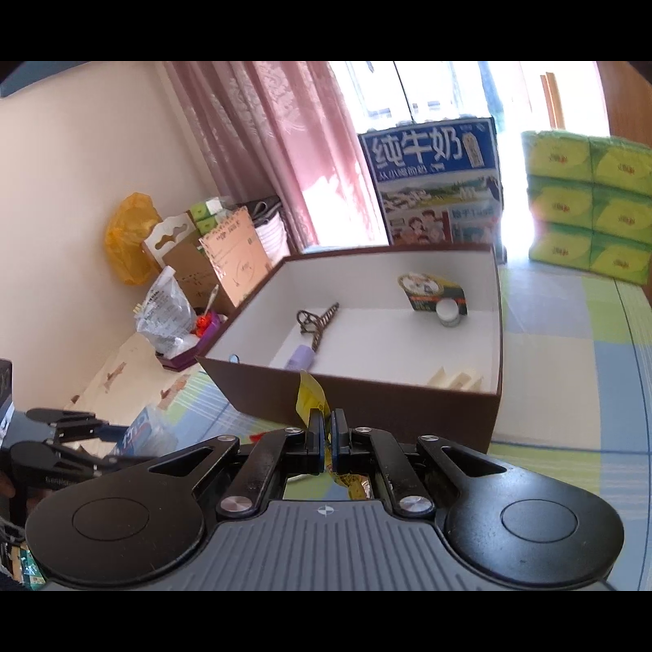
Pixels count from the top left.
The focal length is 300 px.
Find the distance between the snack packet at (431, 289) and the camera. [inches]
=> I'd say 15.7 inches.
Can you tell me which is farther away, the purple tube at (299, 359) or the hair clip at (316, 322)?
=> The hair clip is further.
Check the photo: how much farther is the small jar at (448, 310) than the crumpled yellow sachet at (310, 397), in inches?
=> 10.1 inches.
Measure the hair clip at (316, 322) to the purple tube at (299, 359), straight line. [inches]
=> That's roughly 3.7 inches.
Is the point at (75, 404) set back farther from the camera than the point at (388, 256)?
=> yes
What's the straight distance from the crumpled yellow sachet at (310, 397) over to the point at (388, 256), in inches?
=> My estimate is 13.1 inches.
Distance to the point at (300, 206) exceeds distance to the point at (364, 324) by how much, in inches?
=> Something like 42.1 inches.
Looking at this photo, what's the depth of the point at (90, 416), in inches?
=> The camera is 9.5 inches from the point at (90, 416).
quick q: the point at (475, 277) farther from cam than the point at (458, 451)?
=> yes
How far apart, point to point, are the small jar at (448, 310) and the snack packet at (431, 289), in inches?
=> Roughly 1.5 inches in a straight line.
